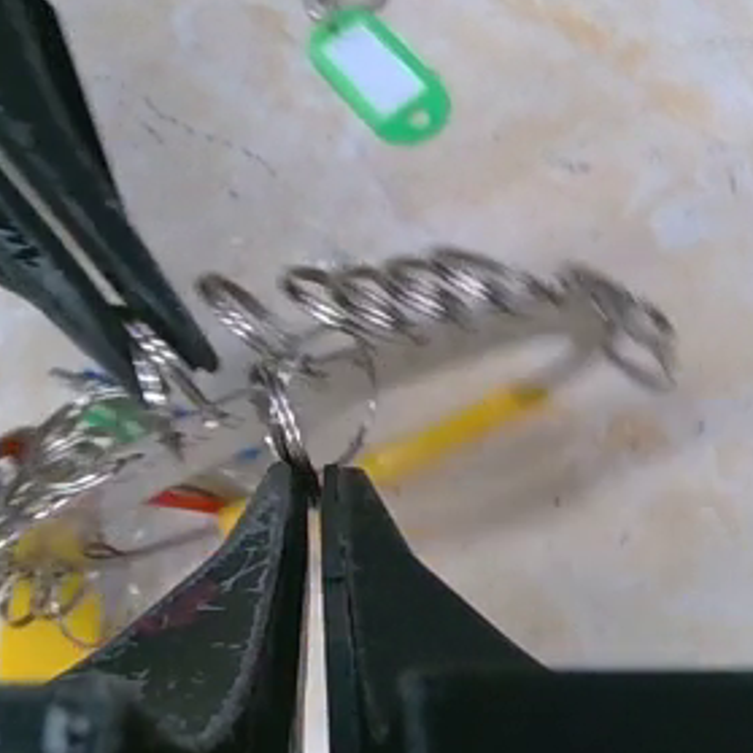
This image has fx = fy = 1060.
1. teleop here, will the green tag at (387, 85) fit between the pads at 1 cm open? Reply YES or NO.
NO.
